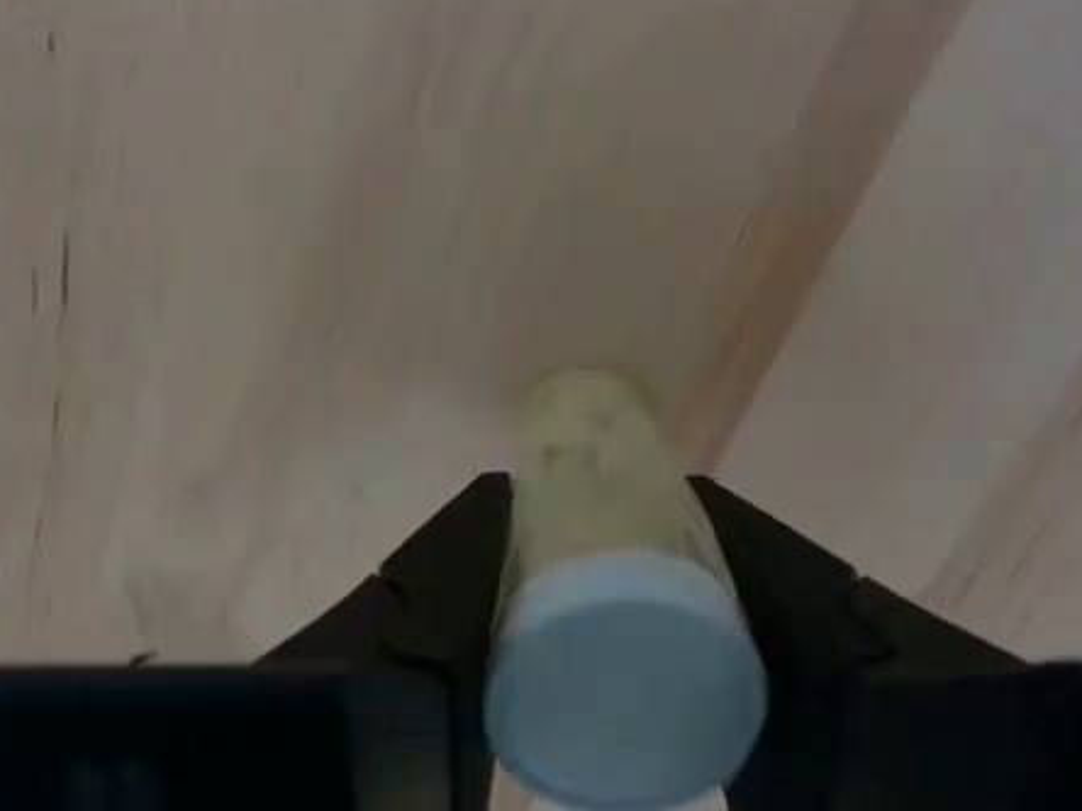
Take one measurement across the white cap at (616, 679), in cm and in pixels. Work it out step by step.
Real span ≈ 2.4 cm
Edge pixels: (491, 679), (763, 679)
Apparent span = 763 − 491 = 272 px
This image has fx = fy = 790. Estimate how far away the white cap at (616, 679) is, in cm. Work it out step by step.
Distance from the camera = focal length × real span / apparent span = 790 × 2.4 / 272 = 7.0 cm
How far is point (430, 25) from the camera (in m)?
0.110
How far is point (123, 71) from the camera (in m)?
0.112
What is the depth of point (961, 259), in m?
0.123
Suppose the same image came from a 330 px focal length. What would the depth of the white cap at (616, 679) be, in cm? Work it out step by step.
Distance from the camera = focal length × real span / apparent span = 330 × 2.4 / 272 = 2.9 cm
